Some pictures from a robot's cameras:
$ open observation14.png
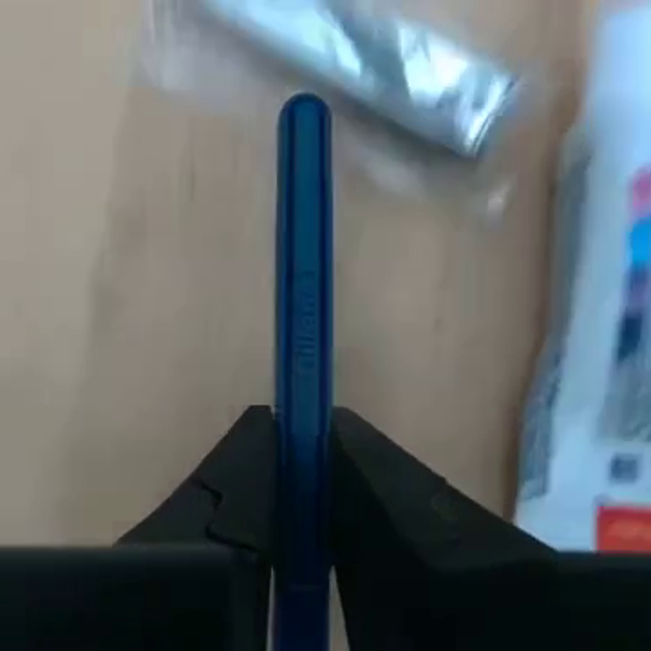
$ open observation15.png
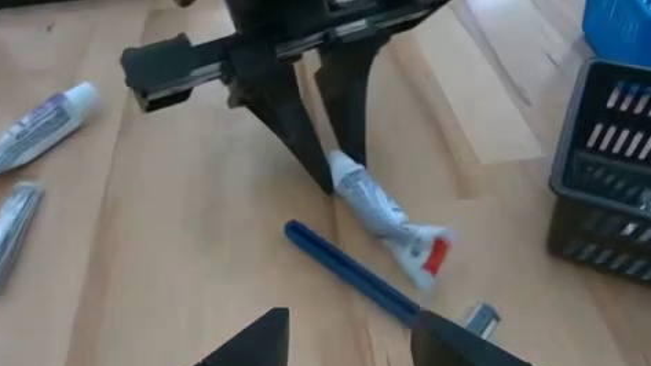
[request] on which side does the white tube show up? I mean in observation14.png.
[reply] right
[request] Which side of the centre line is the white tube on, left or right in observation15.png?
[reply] left
